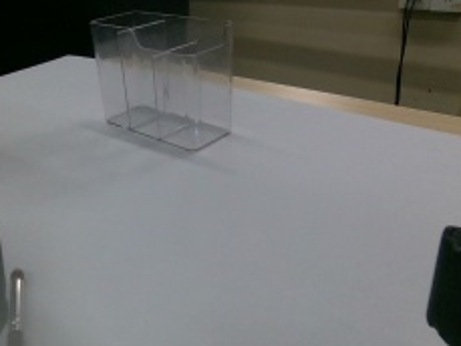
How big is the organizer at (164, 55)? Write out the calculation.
Real size ≈ 12.3 cm
Edge pixels: (159, 139), (162, 14)
Size in pixels = √((162 - 159)² + (139 - 14)²) = 125 px
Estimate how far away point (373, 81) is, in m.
1.408
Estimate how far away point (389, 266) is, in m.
0.251
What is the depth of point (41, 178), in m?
0.367
